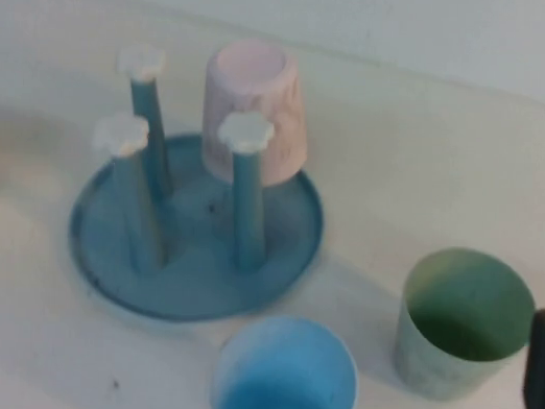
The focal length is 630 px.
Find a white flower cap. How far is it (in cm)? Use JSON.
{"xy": [244, 131], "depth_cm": 36.4}
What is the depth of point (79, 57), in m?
0.607
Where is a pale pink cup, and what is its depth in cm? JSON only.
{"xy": [252, 74], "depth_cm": 38.9}
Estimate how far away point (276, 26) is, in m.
0.666
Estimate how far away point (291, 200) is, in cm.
51.8
